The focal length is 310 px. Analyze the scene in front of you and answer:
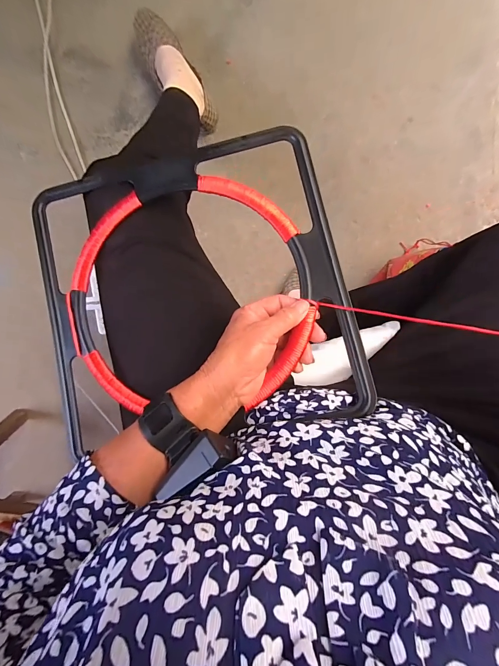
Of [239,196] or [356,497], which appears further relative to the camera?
[239,196]

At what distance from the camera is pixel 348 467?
21.1 cm

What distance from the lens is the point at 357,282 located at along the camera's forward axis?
776 mm

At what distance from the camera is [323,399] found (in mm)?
296

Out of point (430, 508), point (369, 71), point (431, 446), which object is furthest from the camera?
point (369, 71)

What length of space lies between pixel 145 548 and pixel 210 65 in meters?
0.949

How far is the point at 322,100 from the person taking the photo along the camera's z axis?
0.766 metres

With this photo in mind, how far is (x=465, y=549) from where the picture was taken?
15.4 cm

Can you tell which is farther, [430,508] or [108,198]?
[108,198]

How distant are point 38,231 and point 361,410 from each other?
1.362 feet

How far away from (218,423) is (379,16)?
38.09 inches

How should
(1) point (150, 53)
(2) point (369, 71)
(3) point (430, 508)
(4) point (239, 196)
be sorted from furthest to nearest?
(2) point (369, 71) → (1) point (150, 53) → (4) point (239, 196) → (3) point (430, 508)

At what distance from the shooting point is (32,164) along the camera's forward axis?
29.48 inches

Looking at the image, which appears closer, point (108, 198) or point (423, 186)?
point (108, 198)

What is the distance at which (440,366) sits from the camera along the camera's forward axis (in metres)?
0.405

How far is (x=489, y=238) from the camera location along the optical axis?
16.71 inches

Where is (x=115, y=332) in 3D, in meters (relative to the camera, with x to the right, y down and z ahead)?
(-0.168, 0.000, 0.381)

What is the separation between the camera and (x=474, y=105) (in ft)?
2.428

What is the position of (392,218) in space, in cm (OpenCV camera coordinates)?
(35.7, -28.5, 76.3)

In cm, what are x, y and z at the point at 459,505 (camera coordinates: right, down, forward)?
(12.3, 10.2, 17.9)

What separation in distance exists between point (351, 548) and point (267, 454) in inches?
3.51

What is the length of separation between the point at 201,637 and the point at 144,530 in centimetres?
6.1

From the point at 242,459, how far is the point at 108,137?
2.733 ft
